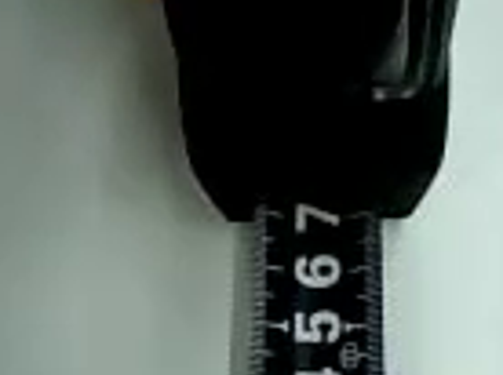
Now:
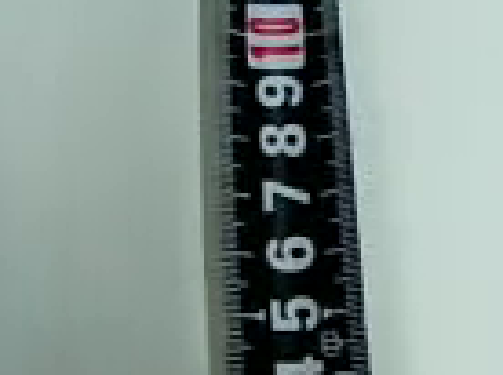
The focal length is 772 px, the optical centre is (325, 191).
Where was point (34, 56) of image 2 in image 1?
out of view
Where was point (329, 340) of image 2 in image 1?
moved
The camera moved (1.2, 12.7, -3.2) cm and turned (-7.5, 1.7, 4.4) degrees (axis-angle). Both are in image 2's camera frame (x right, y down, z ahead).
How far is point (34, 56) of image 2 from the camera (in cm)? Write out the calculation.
Same point in image 1: out of view, so can't triangulate
Estimated depth: about 14.9 cm
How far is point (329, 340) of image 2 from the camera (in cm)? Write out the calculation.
Same point in image 1: it moved, so can't triangulate
Estimated depth: about 12.4 cm
